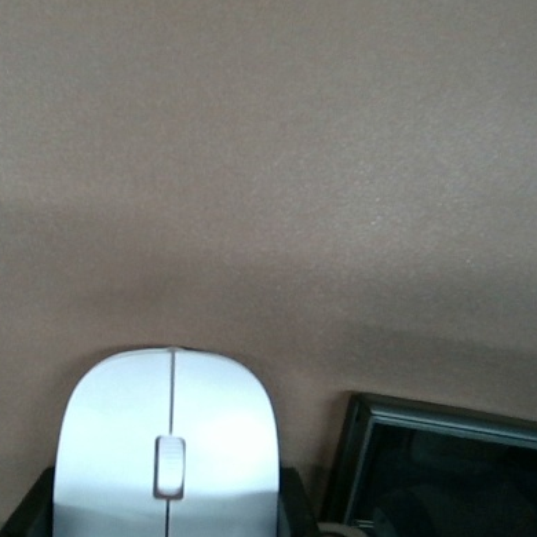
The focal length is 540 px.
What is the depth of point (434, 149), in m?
0.142
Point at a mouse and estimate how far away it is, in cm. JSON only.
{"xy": [167, 479], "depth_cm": 12.8}
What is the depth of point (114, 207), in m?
0.139
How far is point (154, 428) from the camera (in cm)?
12.9
